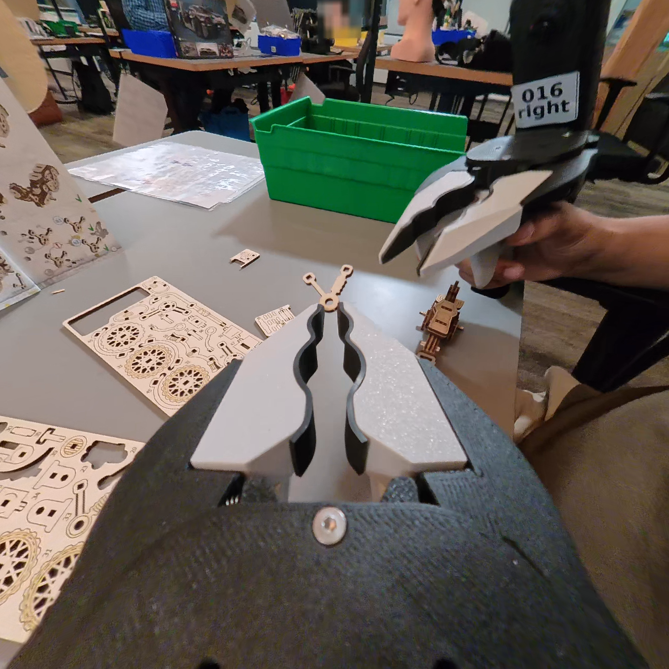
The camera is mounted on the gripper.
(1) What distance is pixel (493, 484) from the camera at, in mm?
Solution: Roughly 61 millimetres.
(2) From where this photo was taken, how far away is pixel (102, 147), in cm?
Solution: Roughly 261.6 centimetres.
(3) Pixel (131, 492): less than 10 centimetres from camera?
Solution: Yes.
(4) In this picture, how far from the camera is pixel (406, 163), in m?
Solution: Roughly 0.345 metres.
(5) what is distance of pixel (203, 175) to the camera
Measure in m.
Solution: Roughly 0.493 metres.
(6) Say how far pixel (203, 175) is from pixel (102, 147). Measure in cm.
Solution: Roughly 322.3 centimetres.
